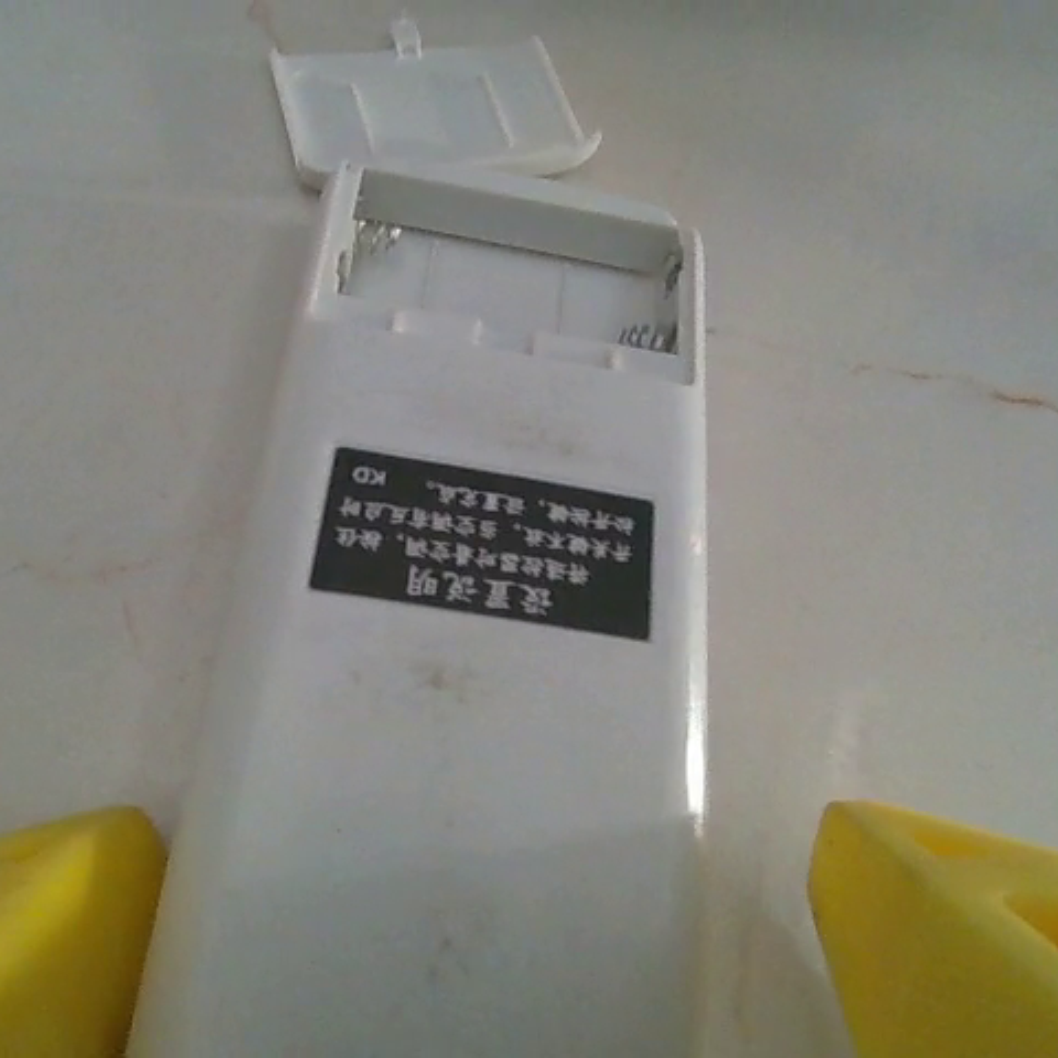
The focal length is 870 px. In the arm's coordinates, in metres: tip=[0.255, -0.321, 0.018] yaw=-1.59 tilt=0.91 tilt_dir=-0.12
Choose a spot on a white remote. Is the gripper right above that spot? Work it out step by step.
White remote: at (479, 664)
Where the gripper would land: (472, 850)
Gap right in the picture ≈ 0.000 m
Gap up in the picture ≈ 0.017 m
Picture right, in the arm's axes = (cos(yaw), sin(yaw)) = (cos(-1.59), sin(-1.59)) = (-0.019, -1.000)
Picture up, in the arm's axes = (-sin(yaw), cos(yaw)) = (1.000, -0.019)
Move = gap right * picture right + gap up * picture up = 0.000 * (-0.019, -1.000) + 0.017 * (1.000, -0.019) = (0.017, 0.000) m
Target = tip + move = (0.255, -0.321) + (0.017, 0.000) = (0.272, -0.321) m
Length of the move = sqrt(0.017^2 + 0.000^2) = 0.017 m
Lined up (within 0.02 m)? 0.017 < 0.02, so yes
